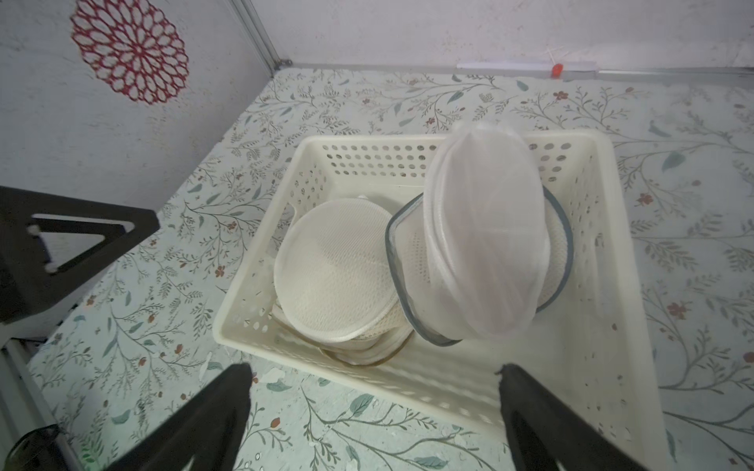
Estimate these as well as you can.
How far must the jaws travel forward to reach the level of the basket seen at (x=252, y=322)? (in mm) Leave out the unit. 155
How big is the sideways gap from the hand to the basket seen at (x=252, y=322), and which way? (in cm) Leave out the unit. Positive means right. -13.7
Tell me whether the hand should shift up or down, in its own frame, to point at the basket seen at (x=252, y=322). down
